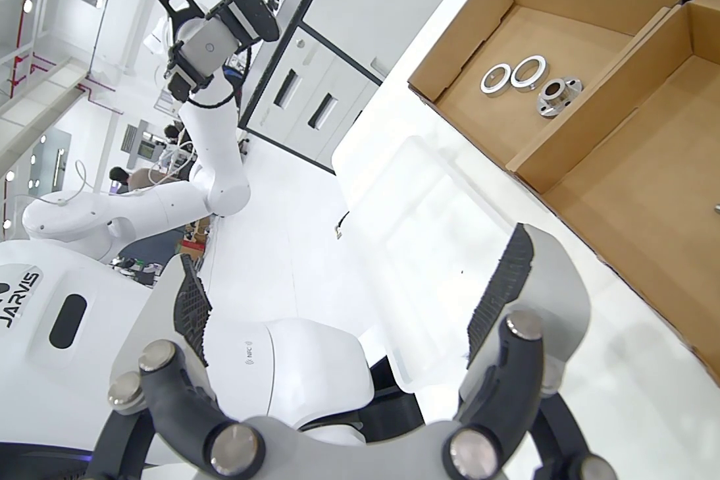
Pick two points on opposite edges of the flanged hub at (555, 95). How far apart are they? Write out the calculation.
Physical size ≈ 5.6 cm
Endpoints: (539, 112), (573, 78)
Size in pixels = √((573 - 539)² + (112 - 78)²) = 48 px
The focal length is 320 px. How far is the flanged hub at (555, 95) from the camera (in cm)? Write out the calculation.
Distance = focal length · physical size / size in pixels = 320 · 5.6 / 48 = 37.3 cm
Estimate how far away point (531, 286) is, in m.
0.078
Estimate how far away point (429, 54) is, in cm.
54.1
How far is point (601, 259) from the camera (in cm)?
28.5
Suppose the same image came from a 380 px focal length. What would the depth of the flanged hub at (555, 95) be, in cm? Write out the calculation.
Distance = focal length · physical size / size in pixels = 380 · 5.6 / 48 = 44.3 cm
